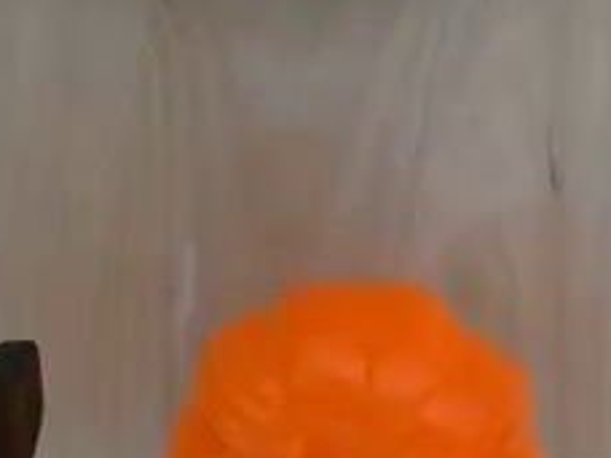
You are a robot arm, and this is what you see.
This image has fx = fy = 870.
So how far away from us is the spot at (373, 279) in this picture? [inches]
5.7 inches
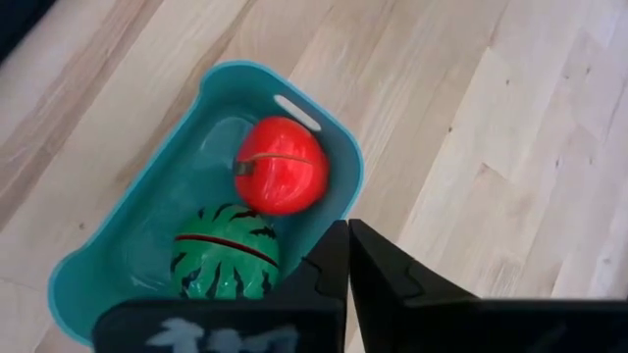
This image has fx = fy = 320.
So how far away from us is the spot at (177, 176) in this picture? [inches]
8.0 inches
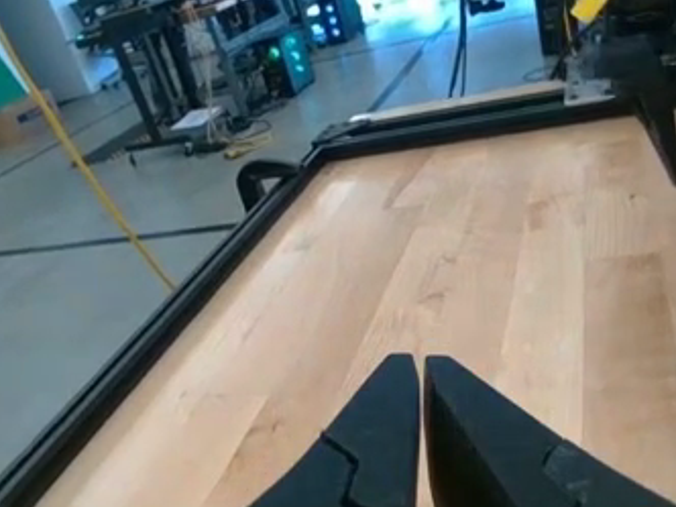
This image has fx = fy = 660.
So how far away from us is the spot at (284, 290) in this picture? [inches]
21.0 inches
